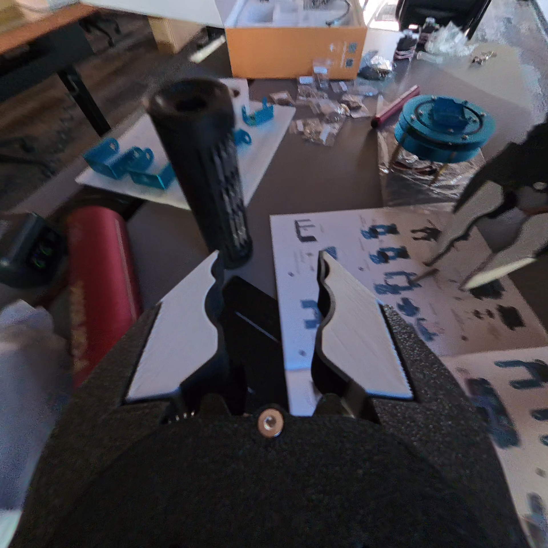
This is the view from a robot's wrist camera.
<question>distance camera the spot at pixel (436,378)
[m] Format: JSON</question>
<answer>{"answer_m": 0.065}</answer>
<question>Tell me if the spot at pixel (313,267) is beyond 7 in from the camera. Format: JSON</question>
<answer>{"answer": true}</answer>
